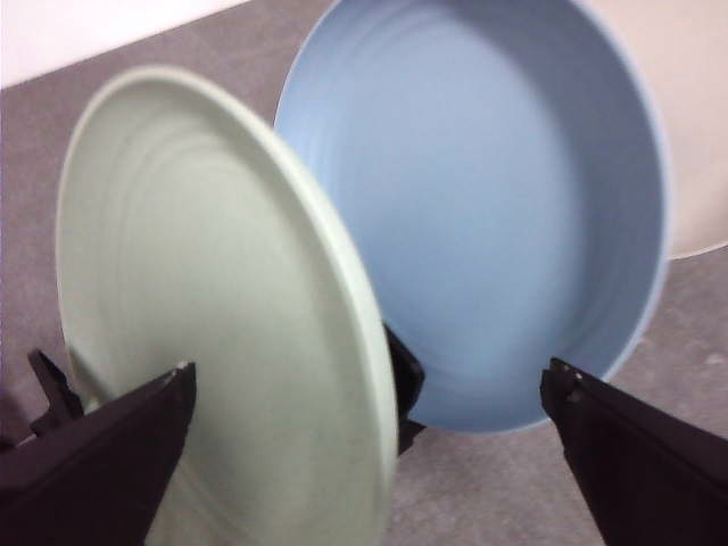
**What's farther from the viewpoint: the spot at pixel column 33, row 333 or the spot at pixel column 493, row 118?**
My answer is the spot at pixel column 33, row 333.

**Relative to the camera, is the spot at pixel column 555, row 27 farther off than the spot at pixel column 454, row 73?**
No.

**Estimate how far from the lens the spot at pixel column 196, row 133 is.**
The depth is 18.3 cm.

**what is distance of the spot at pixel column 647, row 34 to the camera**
The camera is 30.0 cm from the spot at pixel column 647, row 34.

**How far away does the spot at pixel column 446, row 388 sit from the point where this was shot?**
Estimated at 24.3 cm.

